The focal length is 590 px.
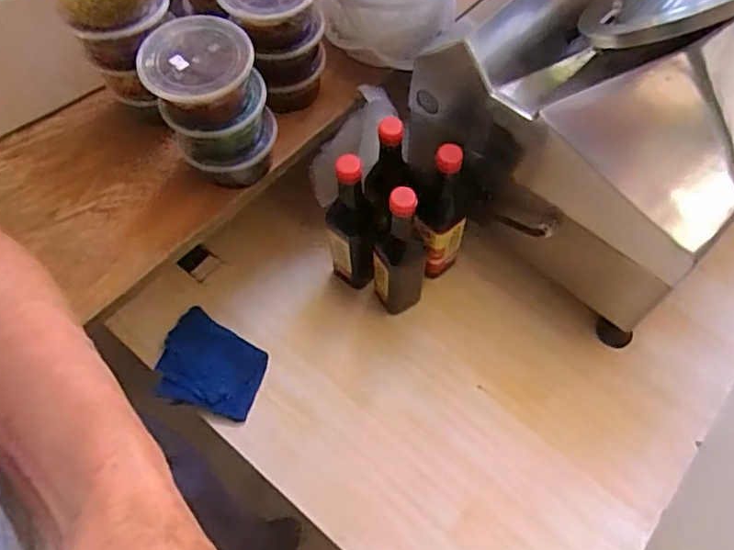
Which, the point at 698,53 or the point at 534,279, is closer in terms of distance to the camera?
the point at 698,53

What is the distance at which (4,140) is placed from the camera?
771mm

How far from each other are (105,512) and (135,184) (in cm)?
58.3

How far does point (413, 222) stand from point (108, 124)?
0.417 meters

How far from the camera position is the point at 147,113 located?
2.498 ft

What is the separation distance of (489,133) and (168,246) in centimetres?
41.6

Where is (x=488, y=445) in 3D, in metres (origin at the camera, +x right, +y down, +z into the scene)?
(0.162, 0.225, 0.781)

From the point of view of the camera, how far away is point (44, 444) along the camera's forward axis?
25.1 cm

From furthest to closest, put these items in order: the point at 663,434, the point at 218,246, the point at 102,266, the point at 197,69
the point at 218,246
the point at 663,434
the point at 102,266
the point at 197,69

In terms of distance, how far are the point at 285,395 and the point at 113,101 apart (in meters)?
0.453

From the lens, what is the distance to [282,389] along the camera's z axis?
820 millimetres

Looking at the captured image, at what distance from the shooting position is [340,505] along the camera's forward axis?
0.758m

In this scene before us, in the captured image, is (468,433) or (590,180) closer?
(590,180)

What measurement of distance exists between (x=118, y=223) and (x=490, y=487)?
0.563 meters

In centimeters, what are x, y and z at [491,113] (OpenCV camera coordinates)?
(15.7, -20.2, 71.9)

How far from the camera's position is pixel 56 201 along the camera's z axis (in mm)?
729

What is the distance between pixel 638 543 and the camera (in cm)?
71.2

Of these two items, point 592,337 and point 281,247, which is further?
point 281,247

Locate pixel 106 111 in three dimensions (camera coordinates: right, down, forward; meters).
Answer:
(-0.340, -0.216, 0.785)

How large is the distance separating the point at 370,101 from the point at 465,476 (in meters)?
0.514

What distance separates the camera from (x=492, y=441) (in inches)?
30.81

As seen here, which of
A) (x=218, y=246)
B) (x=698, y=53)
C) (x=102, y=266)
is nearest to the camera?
(x=698, y=53)

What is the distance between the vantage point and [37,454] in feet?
0.829
